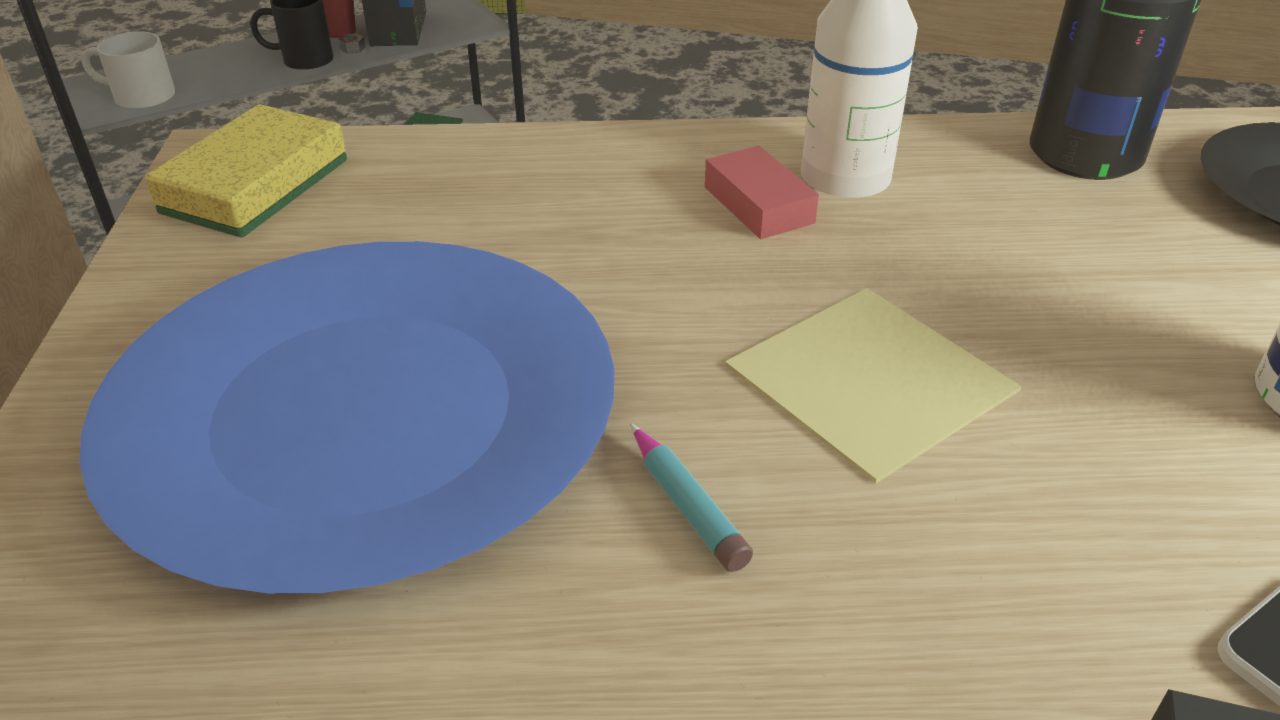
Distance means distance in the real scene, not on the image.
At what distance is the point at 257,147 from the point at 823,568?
1.505ft

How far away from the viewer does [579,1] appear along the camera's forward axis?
3.222 meters

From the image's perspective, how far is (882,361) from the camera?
22.10 inches

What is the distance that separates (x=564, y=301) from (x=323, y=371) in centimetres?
13.2

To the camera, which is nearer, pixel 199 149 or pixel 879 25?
pixel 879 25

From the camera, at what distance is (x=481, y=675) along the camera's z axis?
41.9cm

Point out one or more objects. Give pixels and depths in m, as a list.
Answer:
- tile (872,382): 0.549 m
- marker (694,503): 0.470 m

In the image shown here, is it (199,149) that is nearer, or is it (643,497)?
(643,497)

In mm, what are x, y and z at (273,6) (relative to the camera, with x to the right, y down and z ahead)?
(-519, -501, 1506)

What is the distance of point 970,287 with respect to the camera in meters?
0.617

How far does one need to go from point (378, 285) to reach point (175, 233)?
0.158 m

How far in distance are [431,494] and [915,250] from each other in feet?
1.093

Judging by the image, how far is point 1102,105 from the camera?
0.672 metres

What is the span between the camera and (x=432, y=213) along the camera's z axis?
0.679m

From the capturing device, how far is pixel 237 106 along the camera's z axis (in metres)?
2.814

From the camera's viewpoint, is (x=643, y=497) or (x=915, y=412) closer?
(x=643, y=497)

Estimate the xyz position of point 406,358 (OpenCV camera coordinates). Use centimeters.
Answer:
(-12.3, -0.1, 56.2)

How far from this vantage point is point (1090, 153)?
693 mm
